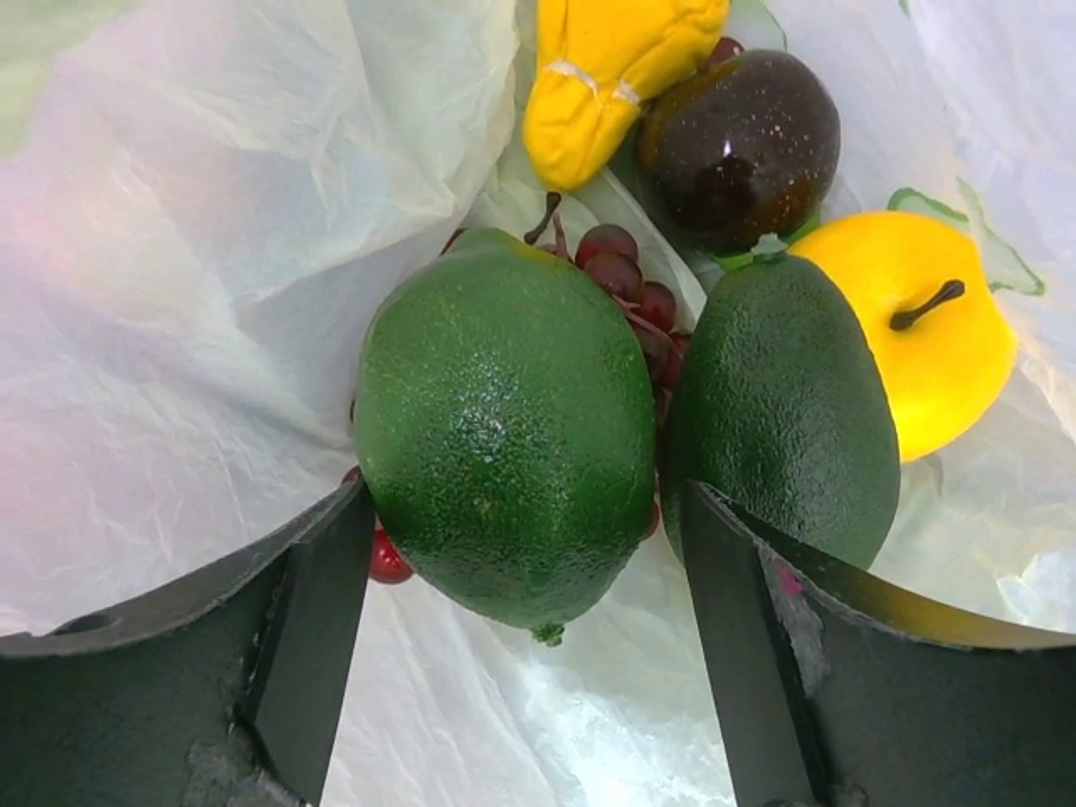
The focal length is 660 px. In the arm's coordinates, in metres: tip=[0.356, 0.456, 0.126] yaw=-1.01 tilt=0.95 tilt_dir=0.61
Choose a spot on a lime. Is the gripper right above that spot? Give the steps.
Lime: pixel (506, 387)
Spot straight below the gripper: (526, 496)
Gap right in the image ≈ -0.001 m
Gap up in the image ≈ 0.022 m
Image right, in the arm's axes = (cos(yaw), sin(yaw)) = (cos(-1.01), sin(-1.01)) = (0.532, -0.847)
Image up, in the arm's axes = (-sin(yaw), cos(yaw)) = (0.847, 0.532)
Move = gap right · image right + gap up · image up = -0.001 · (0.532, -0.847) + 0.022 · (0.847, 0.532) = (0.018, 0.013) m
New position = tip + move = (0.356, 0.456) + (0.018, 0.013) = (0.374, 0.469) m
Distance to move = √(0.018² + 0.013²) = 0.022 m
Lined up (within 0.02 m)? 0.022 ≥ 0.02, so no
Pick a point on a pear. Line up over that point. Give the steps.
Pear: pixel (945, 362)
Spot straight below the gripper: (526, 496)
Gap right in the image ≈ 0.111 m
Gap up in the image ≈ 0.033 m
Image right, in the arm's axes = (cos(yaw), sin(yaw)) = (cos(-1.01), sin(-1.01)) = (0.532, -0.847)
Image up, in the arm's axes = (-sin(yaw), cos(yaw)) = (0.847, 0.532)
Move = gap right · image right + gap up · image up = 0.111 · (0.532, -0.847) + 0.033 · (0.847, 0.532) = (0.087, -0.076) m
New position = tip + move = (0.356, 0.456) + (0.087, -0.076) = (0.443, 0.380) m
Distance to move = √(0.087² + (-0.076)²) = 0.116 m
Lined up already (within 0.02 m)? 0.116 ≥ 0.02, so no
